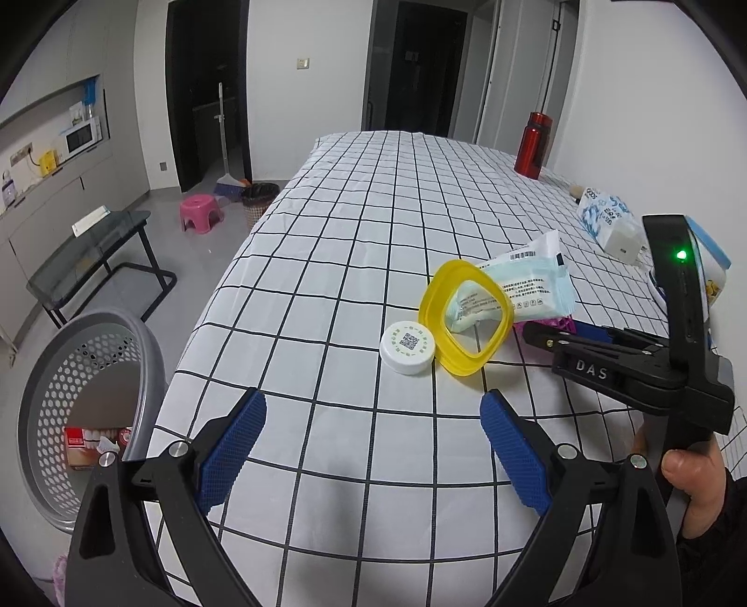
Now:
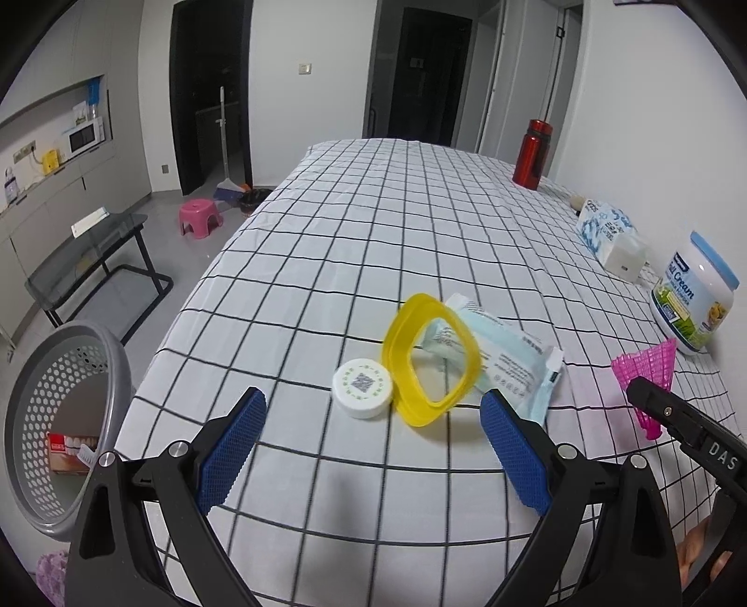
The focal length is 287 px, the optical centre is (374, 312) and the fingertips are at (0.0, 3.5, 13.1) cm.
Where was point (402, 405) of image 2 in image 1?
[445, 359]
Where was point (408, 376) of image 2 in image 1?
[445, 336]
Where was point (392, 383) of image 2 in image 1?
[434, 341]
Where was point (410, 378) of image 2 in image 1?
[447, 338]
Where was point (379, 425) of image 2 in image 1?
[425, 380]
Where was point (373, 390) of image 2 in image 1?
[419, 348]
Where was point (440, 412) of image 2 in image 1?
[480, 363]
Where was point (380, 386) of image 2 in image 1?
[425, 344]
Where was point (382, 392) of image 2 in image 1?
[427, 349]
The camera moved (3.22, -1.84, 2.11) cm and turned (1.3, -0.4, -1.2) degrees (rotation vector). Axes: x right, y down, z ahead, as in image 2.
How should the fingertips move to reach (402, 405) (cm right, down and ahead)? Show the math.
Match in image 1: (445, 359)
Lens distortion: small
With the camera's turn undone = (445, 359) rotated by (-1.3, 0.4, 1.2) degrees = (446, 367)
Parallax in x = 446 - 402 = 44 px
Pixels from centre = 446 - 374 = 72 px
Depth = (focal length * move right - pixels from centre * move ahead) / parallax = (287 * 3.22 - 72 * 2.11) / 44 = (924.14 - 151.92) / 44 = 772.22 / 44 = 17.6 cm
Right of the camera: about 1.8 cm
Down from the camera: about 5.9 cm
Offset = (right, down, depth) - fingertips = (1.8, 5.9, 17.6) - (0.0, 3.5, 13.1) = (1.8, 2.4, 4.5) cm
Is that point where the fingertips would close? no
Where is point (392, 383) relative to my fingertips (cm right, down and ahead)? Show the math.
Match in image 1: (434, 341)
Lens distortion: small
With the camera's turn undone = (434, 341) rotated by (-1.3, 0.4, 1.2) degrees = (436, 349)
Parallax in x = 436 - 392 = 44 px
Pixels from centre = 436 - 374 = 62 px
Depth = (focal length * move right - pixels from centre * move ahead) / parallax = (287 * 3.22 - 62 * 2.11) / 44 = (924.14 - 130.82) / 44 = 793.32 / 44 = 18.0 cm
Right of the camera: about 1.2 cm
Down from the camera: about 4.6 cm
Offset = (right, down, depth) - fingertips = (1.2, 4.6, 18.0) - (0.0, 3.5, 13.1) = (1.2, 1.1, 4.9) cm
Is that point where the fingertips would close? no
